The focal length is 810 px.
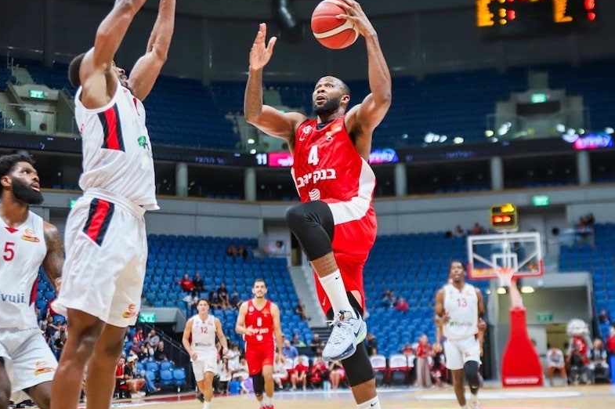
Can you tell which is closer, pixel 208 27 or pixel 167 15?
pixel 167 15

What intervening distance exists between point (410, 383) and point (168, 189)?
39.9 ft

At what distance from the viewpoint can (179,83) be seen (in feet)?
108

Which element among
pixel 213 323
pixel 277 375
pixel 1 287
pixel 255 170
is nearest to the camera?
pixel 1 287

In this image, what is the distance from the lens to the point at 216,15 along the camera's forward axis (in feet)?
110

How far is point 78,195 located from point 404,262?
11839 millimetres

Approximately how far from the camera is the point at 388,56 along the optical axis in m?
34.5

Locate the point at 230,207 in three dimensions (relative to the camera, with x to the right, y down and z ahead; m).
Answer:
(-2.94, 0.11, 31.14)

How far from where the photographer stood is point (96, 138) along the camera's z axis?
4.47m

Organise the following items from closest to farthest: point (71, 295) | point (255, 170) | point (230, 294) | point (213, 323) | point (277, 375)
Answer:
1. point (71, 295)
2. point (213, 323)
3. point (277, 375)
4. point (230, 294)
5. point (255, 170)

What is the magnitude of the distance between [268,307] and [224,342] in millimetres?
1376

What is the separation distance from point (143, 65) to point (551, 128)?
84.2 feet

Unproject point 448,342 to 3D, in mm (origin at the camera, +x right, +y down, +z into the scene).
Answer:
(1850, 1815, 10698)

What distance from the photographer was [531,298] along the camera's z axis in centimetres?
2878

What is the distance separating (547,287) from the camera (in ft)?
87.5

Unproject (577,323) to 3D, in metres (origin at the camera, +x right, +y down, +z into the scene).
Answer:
(8.56, 3.80, 25.97)

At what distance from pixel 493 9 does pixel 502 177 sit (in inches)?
256

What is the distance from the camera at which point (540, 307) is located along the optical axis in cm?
2867

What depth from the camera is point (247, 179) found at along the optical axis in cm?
3160

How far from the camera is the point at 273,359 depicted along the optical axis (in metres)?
12.7

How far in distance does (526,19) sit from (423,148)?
7.12 meters

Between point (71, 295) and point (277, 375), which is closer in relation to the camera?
point (71, 295)

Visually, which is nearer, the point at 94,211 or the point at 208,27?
the point at 94,211
